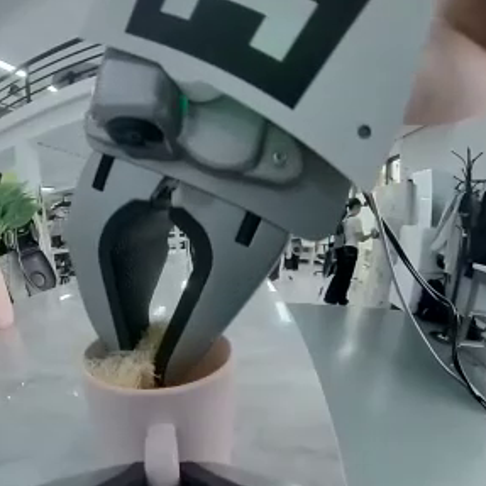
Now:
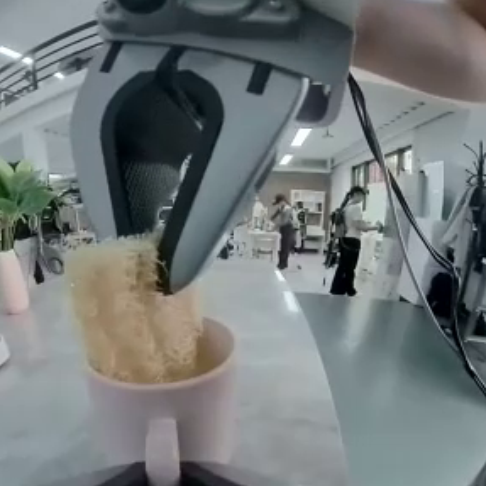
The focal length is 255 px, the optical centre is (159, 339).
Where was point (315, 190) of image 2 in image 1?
hidden
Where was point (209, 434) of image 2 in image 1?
moved
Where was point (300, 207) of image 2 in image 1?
hidden
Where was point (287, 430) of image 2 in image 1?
[283, 460]
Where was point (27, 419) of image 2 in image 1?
[2, 447]
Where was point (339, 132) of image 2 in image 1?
hidden
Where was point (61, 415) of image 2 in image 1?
[38, 444]
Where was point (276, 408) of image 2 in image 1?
[271, 435]
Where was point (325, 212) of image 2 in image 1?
hidden
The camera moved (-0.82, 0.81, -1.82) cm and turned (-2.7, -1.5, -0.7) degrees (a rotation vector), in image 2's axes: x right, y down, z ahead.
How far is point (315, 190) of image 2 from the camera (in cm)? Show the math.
Same point in image 1: hidden, so can't triangulate
Depth by eye: about 424.2 cm
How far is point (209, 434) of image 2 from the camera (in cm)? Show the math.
Same point in image 1: it moved, so can't triangulate
Depth by eye: about 12.1 cm
